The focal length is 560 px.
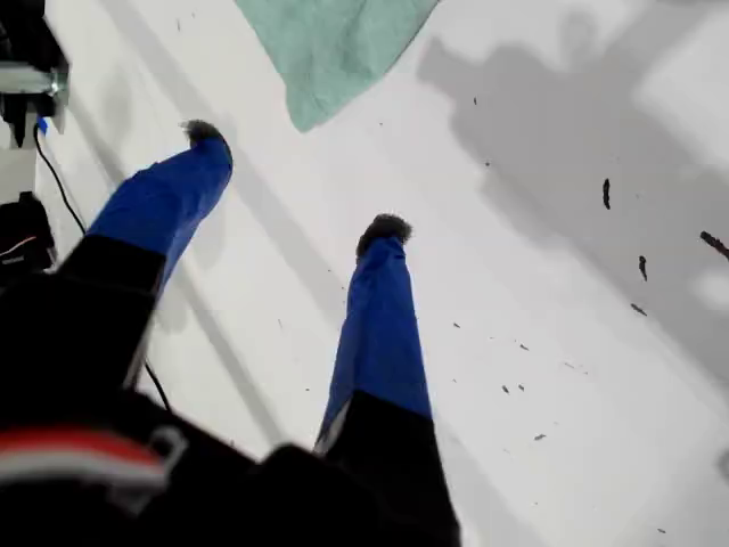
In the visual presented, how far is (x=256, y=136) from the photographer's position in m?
0.332

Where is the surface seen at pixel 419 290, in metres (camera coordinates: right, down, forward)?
(0.029, 0.008, 0.275)

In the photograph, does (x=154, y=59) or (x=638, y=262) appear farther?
(x=154, y=59)

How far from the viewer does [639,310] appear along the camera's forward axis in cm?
19.9

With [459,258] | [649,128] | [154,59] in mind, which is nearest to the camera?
[649,128]

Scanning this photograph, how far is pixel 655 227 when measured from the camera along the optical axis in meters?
0.185

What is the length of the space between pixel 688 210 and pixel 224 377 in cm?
38.0

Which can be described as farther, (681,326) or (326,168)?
(326,168)

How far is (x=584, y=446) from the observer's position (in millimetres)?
235

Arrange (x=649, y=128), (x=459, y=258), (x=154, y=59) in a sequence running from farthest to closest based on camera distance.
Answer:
1. (x=154, y=59)
2. (x=459, y=258)
3. (x=649, y=128)

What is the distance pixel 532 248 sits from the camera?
22.2 centimetres

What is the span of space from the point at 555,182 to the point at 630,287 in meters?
0.046

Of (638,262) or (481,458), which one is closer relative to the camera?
(638,262)

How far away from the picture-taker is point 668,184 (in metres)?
0.177

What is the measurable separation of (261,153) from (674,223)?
0.749ft

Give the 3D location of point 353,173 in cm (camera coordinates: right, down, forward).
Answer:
(-0.4, -5.1, 28.3)

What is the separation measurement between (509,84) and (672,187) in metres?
0.067

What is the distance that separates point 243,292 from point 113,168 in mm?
211

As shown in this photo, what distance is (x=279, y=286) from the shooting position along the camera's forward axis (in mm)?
366

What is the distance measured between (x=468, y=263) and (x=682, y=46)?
0.115 meters

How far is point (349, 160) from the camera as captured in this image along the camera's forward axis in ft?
0.927

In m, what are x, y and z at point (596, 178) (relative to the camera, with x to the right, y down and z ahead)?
(0.081, -0.033, 0.194)

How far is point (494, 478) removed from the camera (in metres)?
0.276
